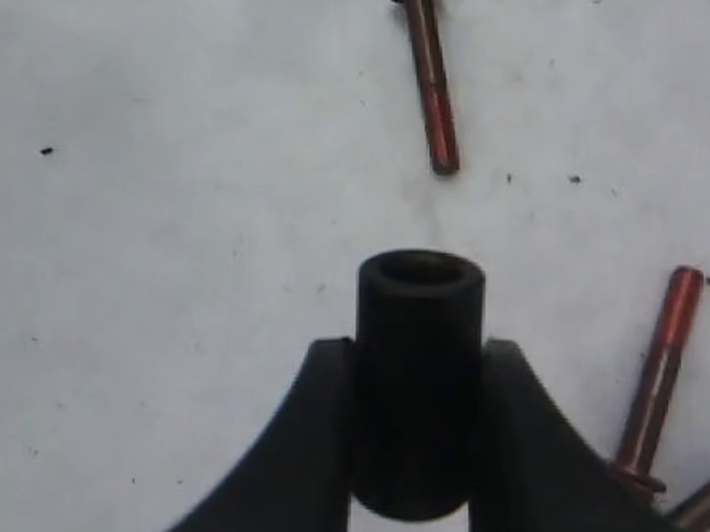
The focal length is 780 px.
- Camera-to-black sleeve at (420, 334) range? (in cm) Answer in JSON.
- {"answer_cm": 10.7}
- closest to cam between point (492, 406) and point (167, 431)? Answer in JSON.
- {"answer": "point (492, 406)"}
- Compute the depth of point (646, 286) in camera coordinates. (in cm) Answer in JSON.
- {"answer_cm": 24.5}
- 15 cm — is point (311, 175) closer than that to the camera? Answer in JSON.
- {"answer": false}
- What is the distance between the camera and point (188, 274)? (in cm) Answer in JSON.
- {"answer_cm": 25.6}
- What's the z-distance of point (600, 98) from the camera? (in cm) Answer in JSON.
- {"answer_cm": 25.6}
